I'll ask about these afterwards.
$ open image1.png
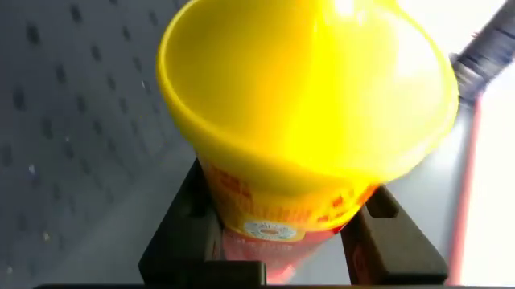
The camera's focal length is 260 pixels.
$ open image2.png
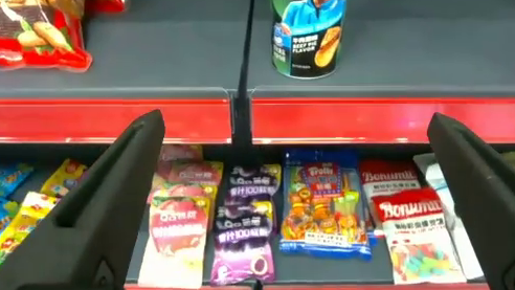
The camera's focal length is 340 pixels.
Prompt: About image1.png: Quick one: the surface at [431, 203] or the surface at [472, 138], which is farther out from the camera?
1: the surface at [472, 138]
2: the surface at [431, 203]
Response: 1

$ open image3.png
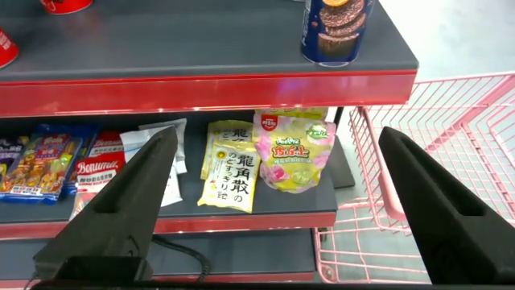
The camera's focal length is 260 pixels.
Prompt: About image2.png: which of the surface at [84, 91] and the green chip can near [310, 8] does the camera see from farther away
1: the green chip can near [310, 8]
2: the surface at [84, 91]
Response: 2

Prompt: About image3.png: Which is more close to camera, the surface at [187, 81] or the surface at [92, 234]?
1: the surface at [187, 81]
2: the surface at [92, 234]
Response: 2

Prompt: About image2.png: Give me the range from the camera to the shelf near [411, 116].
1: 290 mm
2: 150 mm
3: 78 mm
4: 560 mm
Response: 1

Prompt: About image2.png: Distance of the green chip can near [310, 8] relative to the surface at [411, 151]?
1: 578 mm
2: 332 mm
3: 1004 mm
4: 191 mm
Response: 1

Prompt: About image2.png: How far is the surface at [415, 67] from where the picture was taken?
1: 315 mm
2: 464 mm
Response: 1

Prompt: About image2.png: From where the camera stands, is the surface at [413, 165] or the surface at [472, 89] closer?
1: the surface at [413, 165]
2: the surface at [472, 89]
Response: 2

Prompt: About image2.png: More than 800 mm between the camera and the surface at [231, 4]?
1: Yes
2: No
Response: 2

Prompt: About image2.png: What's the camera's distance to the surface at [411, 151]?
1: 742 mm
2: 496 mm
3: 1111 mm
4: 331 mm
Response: 1

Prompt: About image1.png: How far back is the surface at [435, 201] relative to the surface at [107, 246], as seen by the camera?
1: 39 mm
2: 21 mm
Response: 1

